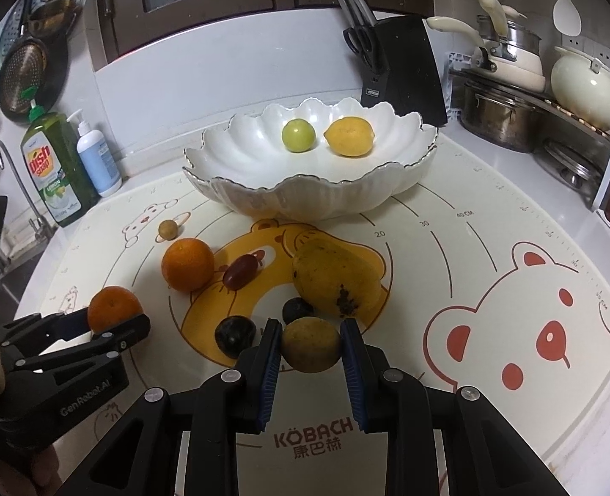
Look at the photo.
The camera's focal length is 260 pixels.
Query: What is the distance between the camera and the knife block seen at 404,67?
Result: Maybe 13.6 inches.
Query: I need to know: is the small yellow-brown round fruit seen at 310,345 nearer the camera than the red grape seen at 240,269 is? True or false?
Result: true
Query: How far does the lemon seen at 349,135 lie from the point of view of this shot?
Result: 11.8 inches.
Query: What distance is the white scalloped bowl seen at 307,187 from the camera at?
Result: It's roughly 6.9 inches from the lens.
Query: what is distance of the small brown fruit seen at 166,229 to the camera
Result: Its depth is about 9.9 inches.
Query: How much extra distance from the camera does the surface at 306,112 have compared with the mango seen at 334,282?
Result: by 8.9 inches
Query: Depth difference? the surface at 445,70 vs. the surface at 395,352.
Result: I'd say 10.1 inches.
